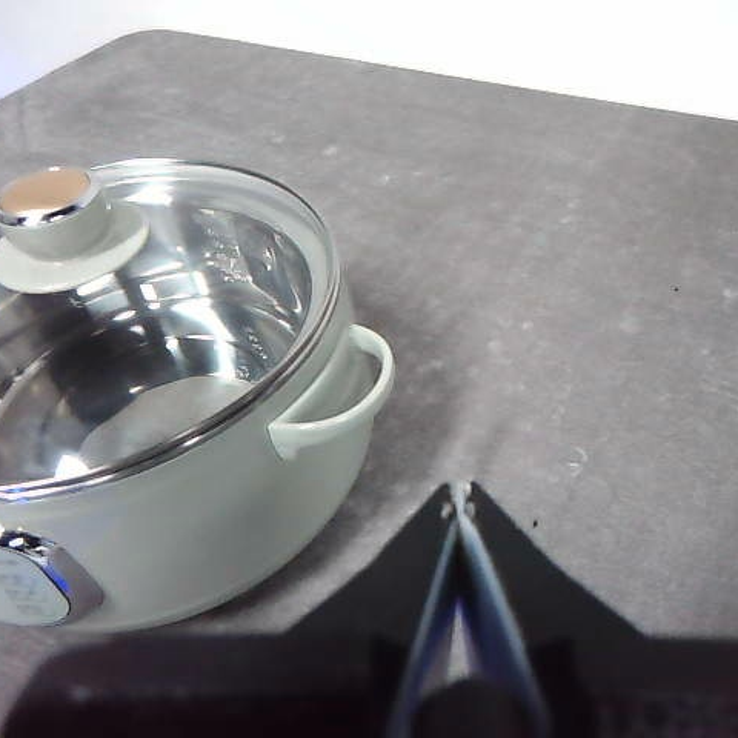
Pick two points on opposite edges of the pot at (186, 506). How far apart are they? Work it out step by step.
Actual size ≈ 25.3 cm
Opposite edges: (175, 159), (175, 621)
Size in the image = 621 - 159 = 462 px
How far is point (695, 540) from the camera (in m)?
0.39
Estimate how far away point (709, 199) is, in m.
0.61
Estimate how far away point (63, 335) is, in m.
0.42
